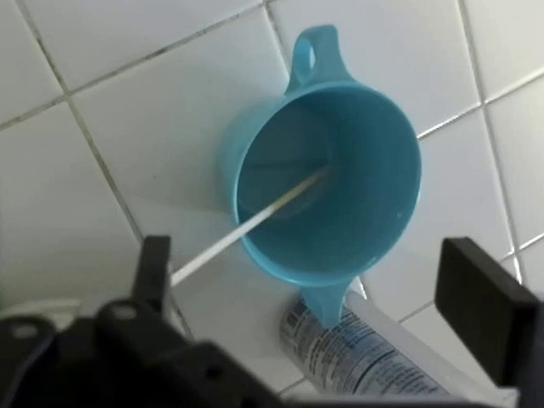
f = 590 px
distance from camera to the stick at (244, 228)?
(A) 11.6 in
(B) 17.7 in

A

distance from camera to the bowl at (374, 172)?
(A) 19.2 in
(B) 12.5 in

B

distance from camera to pixel (143, 339)?
(A) 4.2 in
(B) 1.6 in
(C) 2.6 in
(D) 6.8 in

A

distance from camera to pixel (310, 209)?
(A) 7.8 in
(B) 13.4 in

B

distance from camera to pixel (439, 79)?
(A) 6.8 in
(B) 14.3 in
(C) 3.2 in

B

distance from camera to pixel (319, 141)?
(A) 7.5 in
(B) 13.1 in
(C) 23.0 in

B

From the bowl at (374, 172), how far is the stick at (244, 228)?
(A) 3.0 in
(B) 1.8 in
(C) 5.1 in
(D) 1.0 in

A

What distance is there between pixel (310, 209) and pixel (349, 10)?
(A) 2.3 in
(B) 4.4 in

B

